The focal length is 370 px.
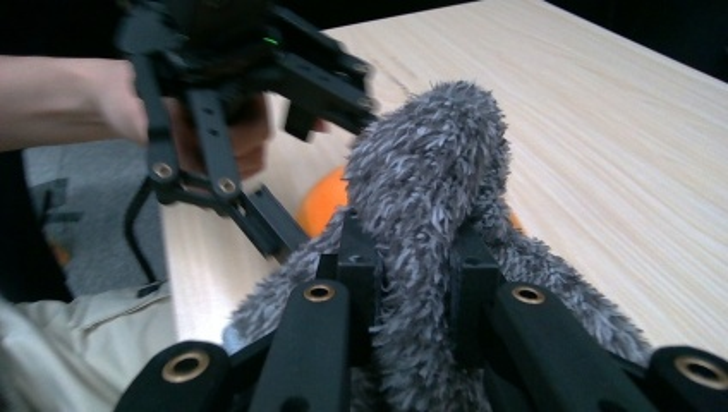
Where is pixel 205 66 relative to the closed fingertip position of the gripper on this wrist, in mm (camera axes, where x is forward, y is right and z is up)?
(43, -75, 65)

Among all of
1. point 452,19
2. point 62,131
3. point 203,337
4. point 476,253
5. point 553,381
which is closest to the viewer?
point 553,381

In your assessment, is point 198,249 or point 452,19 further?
point 452,19

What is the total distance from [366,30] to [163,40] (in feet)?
1.393

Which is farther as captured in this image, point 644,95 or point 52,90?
point 644,95

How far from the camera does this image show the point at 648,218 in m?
0.286

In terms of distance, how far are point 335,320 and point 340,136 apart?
309 mm

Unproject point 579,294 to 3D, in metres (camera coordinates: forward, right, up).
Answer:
(0.087, 0.050, -0.021)

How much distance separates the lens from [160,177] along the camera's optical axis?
13.4cm

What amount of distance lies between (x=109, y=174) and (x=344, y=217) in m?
1.579

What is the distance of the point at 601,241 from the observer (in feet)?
0.892

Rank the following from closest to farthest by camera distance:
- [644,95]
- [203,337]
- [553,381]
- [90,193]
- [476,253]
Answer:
[553,381]
[476,253]
[203,337]
[644,95]
[90,193]

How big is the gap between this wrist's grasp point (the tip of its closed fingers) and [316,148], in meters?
0.246

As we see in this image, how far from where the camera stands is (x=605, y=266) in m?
0.257

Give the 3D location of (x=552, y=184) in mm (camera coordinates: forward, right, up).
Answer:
(313, 159, 18)

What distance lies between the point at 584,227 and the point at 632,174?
8.8cm

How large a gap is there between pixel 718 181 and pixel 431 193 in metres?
0.370

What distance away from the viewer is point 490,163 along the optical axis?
0.085 meters

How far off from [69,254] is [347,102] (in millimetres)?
1303

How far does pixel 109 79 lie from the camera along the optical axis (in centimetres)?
21.9

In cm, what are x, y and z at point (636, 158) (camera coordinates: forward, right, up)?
(33.5, 24.6, 4.2)

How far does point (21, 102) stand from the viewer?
0.235 m

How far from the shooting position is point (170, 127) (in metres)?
0.143

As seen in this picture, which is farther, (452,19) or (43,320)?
(452,19)

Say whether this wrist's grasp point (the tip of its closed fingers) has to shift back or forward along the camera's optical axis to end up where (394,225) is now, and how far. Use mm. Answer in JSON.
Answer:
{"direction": "back", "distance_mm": 33}

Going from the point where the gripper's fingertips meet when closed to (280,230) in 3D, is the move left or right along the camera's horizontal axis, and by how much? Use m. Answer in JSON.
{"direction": "left", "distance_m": 0.040}

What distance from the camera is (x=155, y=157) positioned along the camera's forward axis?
5.40 inches
